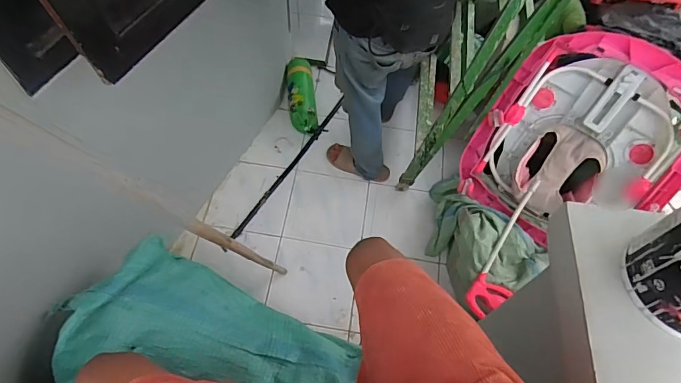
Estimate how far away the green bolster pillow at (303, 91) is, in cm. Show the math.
Opposite edges: (296, 57), (305, 134)
Real size ≈ 34.2 cm
Size in pixels = √((305 - 296)² + (134 - 57)²) = 78 px
Focal length ≈ 440 px
Distance from the camera = focal length · real size / size in pixels = 440 · 34.2 / 78 = 192.9 cm
